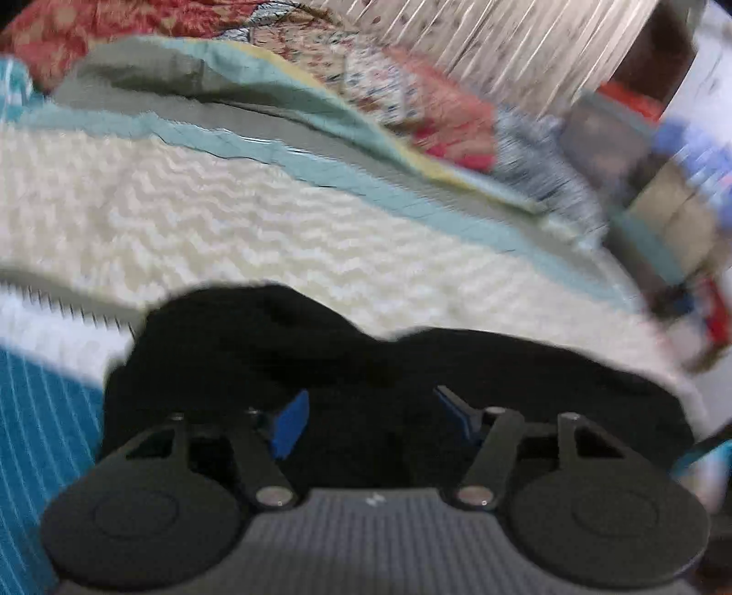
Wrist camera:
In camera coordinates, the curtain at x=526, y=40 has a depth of 96.8cm.
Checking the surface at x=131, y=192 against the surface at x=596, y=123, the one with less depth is the surface at x=131, y=192.
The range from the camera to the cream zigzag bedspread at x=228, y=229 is 26.2cm.
